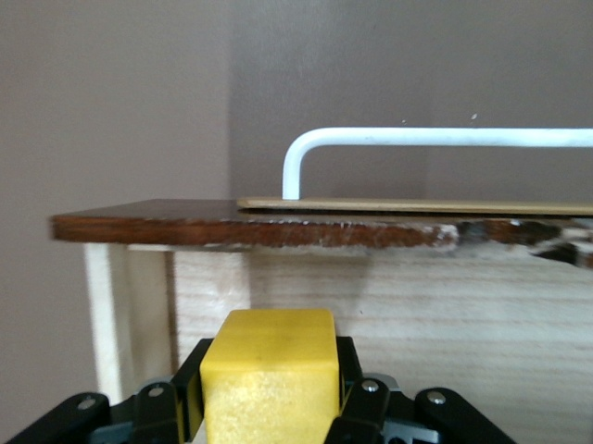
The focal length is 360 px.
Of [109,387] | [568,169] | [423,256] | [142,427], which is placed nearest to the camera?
[142,427]

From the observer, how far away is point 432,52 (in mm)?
275

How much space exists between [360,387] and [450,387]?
0.361 feet

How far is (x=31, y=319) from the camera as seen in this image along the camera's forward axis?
13.57 inches

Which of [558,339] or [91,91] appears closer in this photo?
[558,339]

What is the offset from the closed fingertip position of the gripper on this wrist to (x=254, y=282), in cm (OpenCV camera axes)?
(-1.3, -2.8, 2.9)

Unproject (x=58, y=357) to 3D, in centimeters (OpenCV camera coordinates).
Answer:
(-23.7, 13.3, 35.0)

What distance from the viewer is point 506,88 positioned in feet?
0.901

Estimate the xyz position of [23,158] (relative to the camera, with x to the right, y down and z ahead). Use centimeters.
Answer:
(-24.4, -5.8, 31.5)

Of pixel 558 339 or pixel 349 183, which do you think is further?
pixel 349 183

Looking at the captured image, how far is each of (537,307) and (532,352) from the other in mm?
26

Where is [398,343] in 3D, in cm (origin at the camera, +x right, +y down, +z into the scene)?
(5.4, 6.5, 19.3)

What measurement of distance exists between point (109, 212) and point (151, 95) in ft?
0.648

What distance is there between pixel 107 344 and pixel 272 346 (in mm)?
74

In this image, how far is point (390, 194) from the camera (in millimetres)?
297

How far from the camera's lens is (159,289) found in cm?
19.1

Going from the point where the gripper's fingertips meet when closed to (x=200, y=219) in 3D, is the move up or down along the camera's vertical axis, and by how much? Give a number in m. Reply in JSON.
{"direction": "up", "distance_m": 0.061}

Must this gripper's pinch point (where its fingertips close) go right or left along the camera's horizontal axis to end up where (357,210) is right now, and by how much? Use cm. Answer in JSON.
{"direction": "right", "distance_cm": 3.4}

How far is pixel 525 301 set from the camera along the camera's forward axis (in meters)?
0.182

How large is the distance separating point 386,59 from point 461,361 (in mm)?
221

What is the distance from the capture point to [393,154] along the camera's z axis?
0.954 ft

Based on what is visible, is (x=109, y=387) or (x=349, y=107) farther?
(x=349, y=107)

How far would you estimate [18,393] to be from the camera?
363mm

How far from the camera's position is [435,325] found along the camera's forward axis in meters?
0.189

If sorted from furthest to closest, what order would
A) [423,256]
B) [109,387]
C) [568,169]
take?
[568,169] → [423,256] → [109,387]

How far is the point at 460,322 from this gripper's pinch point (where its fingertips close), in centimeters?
9.9

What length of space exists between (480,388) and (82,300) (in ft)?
1.100
